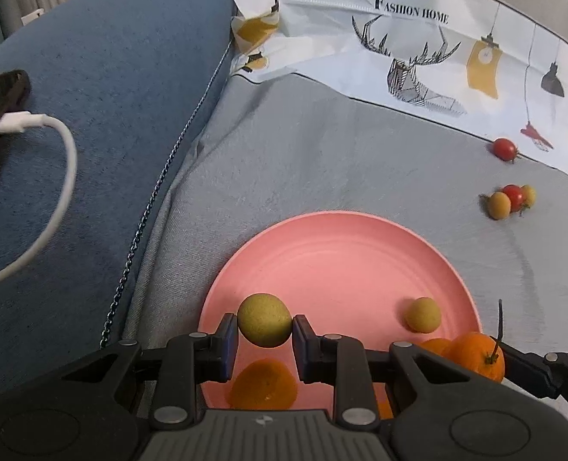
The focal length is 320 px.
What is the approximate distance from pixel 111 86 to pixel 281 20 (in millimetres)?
373

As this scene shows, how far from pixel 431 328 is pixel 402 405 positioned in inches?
5.93

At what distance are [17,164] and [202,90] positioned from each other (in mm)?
233

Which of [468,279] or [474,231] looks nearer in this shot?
[468,279]

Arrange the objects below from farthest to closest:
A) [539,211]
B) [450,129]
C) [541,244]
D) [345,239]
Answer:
1. [450,129]
2. [539,211]
3. [541,244]
4. [345,239]

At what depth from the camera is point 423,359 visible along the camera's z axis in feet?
0.282

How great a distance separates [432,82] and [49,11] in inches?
19.75

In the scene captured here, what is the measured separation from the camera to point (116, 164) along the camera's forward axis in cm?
16.9

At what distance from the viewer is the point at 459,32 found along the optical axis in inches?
15.43

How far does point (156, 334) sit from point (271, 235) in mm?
104

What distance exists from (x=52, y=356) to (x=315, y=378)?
0.396 ft

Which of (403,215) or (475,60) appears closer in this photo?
(403,215)

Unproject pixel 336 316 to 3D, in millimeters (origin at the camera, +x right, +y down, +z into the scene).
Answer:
(37, 59, 216)

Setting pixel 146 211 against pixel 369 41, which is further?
pixel 369 41

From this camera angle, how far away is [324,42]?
1.454 ft

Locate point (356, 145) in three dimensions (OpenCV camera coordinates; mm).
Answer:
(77, -91, 327)

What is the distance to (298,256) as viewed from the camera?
9.24 inches

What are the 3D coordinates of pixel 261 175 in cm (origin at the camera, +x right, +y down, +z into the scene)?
(-1.9, -4.8, 27.5)

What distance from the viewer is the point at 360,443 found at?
0.050 meters

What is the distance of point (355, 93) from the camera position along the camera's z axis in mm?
383

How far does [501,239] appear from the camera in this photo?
279 mm

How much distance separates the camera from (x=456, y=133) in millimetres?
365

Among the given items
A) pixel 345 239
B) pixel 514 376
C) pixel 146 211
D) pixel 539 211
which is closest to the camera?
pixel 514 376
